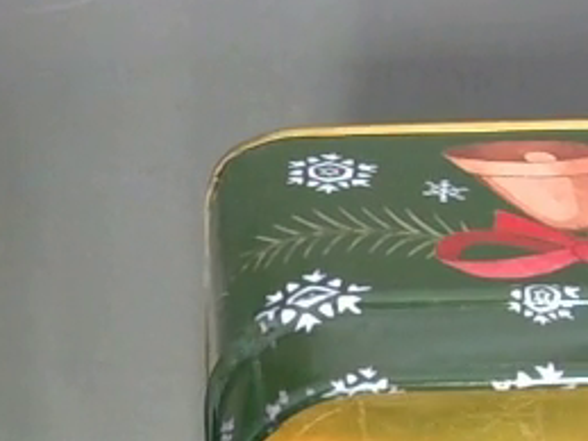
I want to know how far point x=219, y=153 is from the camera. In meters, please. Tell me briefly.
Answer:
Roughly 0.223 m.
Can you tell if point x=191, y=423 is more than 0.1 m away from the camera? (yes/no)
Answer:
Yes
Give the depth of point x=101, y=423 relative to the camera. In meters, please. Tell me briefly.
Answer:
0.226 m, roughly.
